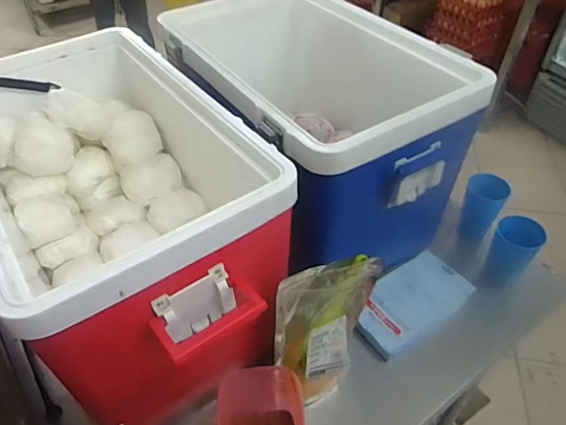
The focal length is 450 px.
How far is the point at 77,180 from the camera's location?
0.689 metres

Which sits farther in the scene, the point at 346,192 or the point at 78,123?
the point at 78,123

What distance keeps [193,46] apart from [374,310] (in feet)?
1.676

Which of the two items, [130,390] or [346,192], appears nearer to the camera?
[130,390]

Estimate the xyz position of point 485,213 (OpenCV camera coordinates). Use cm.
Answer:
(37.6, 0.2, 84.6)

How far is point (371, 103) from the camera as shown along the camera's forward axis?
3.183 feet

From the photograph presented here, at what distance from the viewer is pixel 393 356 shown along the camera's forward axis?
699mm

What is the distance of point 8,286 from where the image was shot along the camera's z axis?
1.305ft

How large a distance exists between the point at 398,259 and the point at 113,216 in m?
0.477

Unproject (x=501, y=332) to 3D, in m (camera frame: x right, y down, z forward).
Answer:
(0.391, 0.215, 0.810)

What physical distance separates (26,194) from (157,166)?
0.638ft

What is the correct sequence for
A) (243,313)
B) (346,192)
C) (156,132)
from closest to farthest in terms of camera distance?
(243,313) → (346,192) → (156,132)

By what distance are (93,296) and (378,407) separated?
0.642 meters

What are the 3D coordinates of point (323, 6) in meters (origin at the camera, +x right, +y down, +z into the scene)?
(0.074, -0.381, 0.849)

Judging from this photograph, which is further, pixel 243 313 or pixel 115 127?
pixel 115 127

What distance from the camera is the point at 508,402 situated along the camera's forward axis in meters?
1.555

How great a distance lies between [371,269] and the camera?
0.603 meters

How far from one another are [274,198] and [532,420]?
1.520 meters

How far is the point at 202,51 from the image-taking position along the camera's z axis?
2.308ft

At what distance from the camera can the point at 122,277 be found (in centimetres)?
40.9

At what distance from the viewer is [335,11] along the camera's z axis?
33.01 inches

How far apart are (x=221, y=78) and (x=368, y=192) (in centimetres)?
26.4

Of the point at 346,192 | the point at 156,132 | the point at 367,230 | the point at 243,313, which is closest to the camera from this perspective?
the point at 243,313
